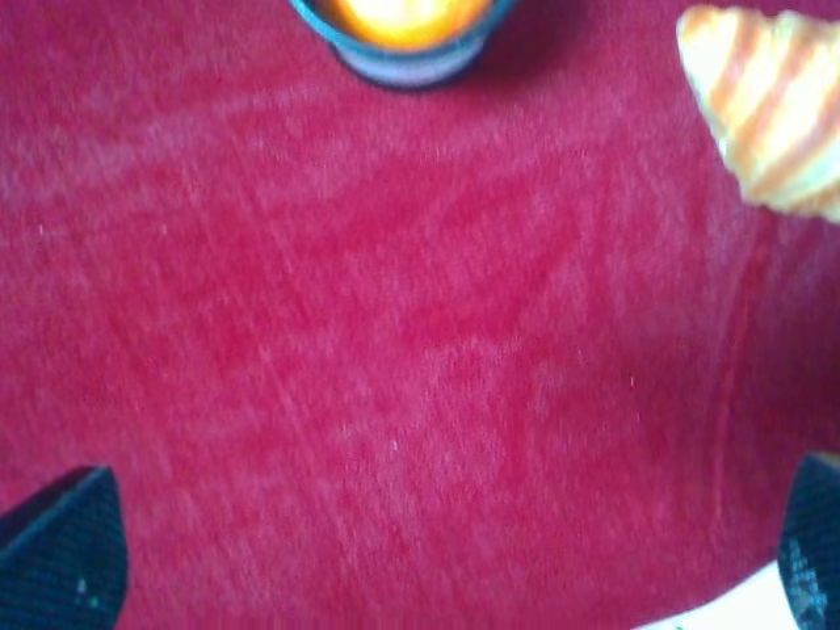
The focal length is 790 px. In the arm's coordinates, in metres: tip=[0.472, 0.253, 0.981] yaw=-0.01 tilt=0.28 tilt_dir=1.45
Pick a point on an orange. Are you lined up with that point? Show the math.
Orange: at (400, 25)
Spot straight below the gripper: (416, 318)
Gap right in the image ≈ -0.005 m
Gap up in the image ≈ 0.121 m
Image right, in the arm's axes = (cos(yaw), sin(yaw)) = (cos(-0.01), sin(-0.01)) = (1.000, -0.010)
Image up, in the arm's axes = (-sin(yaw), cos(yaw)) = (0.010, 1.000)
Move = gap right × image right + gap up × image up = -0.005 × (1.000, -0.010) + 0.121 × (0.010, 1.000) = (-0.004, 0.121) m
Goal = tip + move = (0.472, 0.253) + (-0.004, 0.121) = (0.468, 0.374) m
Length of the move = √((-0.004)² + 0.121²) = 0.121 m
Lined up (within 0.02 m)? 0.121 ≥ 0.02, so no
